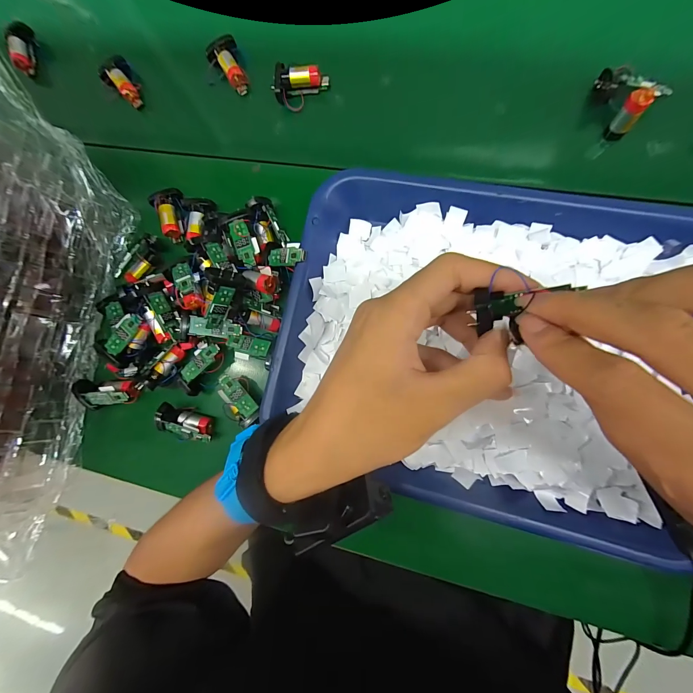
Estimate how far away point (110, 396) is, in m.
0.297
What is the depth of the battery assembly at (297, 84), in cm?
31.5
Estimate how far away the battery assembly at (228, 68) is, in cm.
32.8
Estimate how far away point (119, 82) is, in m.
0.339
